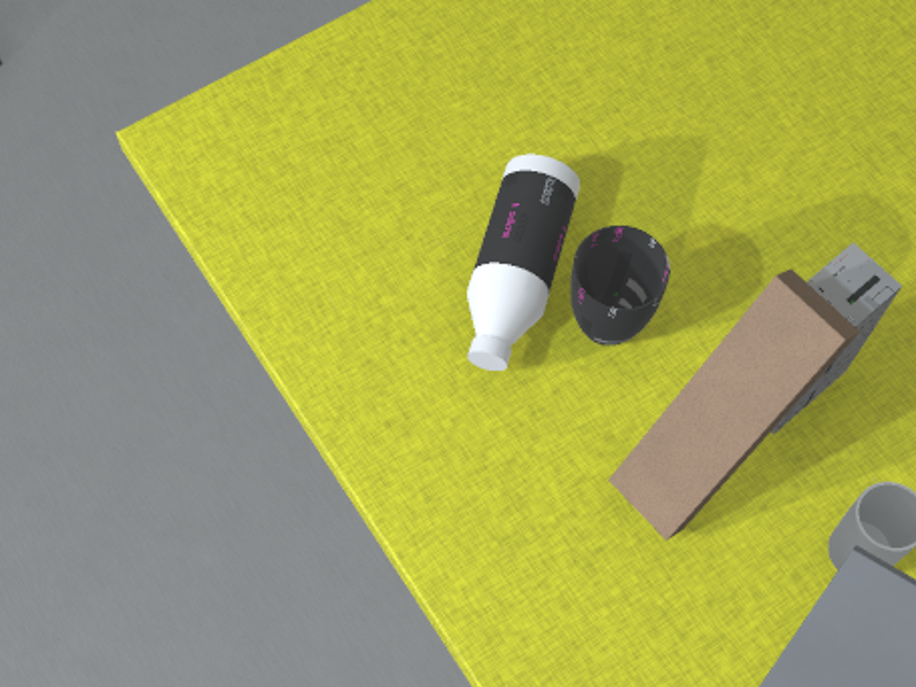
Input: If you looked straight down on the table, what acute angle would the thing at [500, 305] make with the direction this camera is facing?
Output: 14 degrees
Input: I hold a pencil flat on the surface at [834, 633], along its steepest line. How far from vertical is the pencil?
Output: 34 degrees
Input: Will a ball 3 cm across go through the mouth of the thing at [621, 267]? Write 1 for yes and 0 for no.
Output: 1
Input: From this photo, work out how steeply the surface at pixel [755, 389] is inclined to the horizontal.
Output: 54 degrees
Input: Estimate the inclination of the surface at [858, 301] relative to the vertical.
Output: 90 degrees
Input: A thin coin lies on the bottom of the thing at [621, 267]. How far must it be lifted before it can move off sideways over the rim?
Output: 8 cm
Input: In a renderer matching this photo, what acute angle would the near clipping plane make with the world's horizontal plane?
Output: 25 degrees
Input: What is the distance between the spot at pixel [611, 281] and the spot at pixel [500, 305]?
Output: 10 cm
